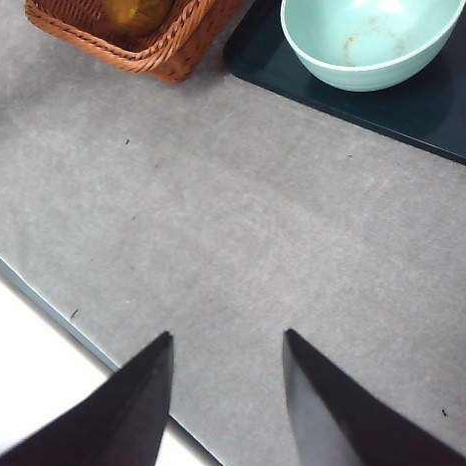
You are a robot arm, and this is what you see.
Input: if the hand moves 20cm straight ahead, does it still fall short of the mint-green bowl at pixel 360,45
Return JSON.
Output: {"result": true}
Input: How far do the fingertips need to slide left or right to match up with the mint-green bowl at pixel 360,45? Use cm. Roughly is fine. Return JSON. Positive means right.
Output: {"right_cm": 11}
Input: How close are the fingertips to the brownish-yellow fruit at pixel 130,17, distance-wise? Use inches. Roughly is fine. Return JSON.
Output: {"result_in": 14}
